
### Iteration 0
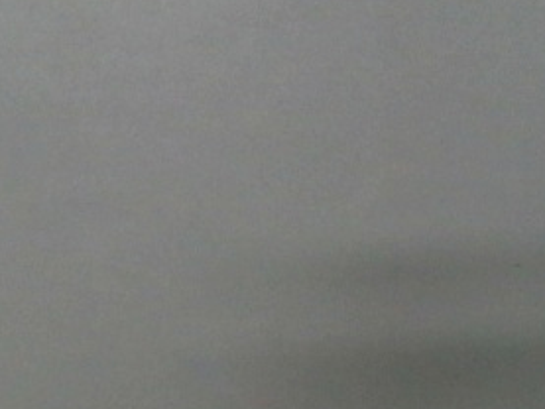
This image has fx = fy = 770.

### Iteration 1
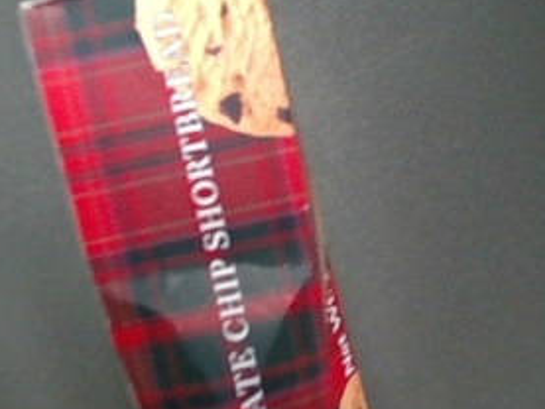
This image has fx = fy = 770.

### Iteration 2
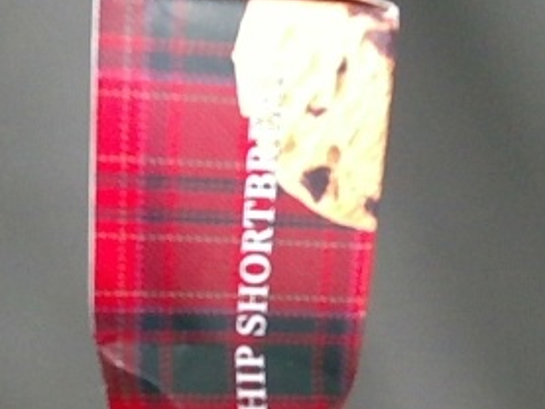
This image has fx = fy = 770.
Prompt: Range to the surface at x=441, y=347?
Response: Approximately 43 centimetres

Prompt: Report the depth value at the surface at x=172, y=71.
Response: Approximately 11 centimetres

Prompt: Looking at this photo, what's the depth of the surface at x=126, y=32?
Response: Approximately 11 centimetres

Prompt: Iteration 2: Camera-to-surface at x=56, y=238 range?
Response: Approximately 42 centimetres

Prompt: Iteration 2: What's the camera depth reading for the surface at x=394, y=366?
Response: Approximately 43 centimetres

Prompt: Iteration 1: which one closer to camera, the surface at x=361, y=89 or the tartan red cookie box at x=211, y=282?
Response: The tartan red cookie box at x=211, y=282

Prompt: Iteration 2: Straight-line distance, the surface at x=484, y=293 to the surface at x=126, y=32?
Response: Approximately 37 centimetres

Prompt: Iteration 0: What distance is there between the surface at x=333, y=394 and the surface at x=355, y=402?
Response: Approximately 2 centimetres

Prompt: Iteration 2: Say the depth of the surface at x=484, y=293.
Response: Approximately 43 centimetres

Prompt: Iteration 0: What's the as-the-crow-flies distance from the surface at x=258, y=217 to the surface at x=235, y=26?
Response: Approximately 15 centimetres

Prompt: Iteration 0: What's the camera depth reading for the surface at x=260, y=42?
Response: Approximately 57 centimetres

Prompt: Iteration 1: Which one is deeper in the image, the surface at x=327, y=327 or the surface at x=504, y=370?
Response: The surface at x=504, y=370

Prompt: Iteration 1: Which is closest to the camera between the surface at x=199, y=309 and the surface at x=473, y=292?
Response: The surface at x=199, y=309

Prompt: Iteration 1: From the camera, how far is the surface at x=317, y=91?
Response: Approximately 21 centimetres

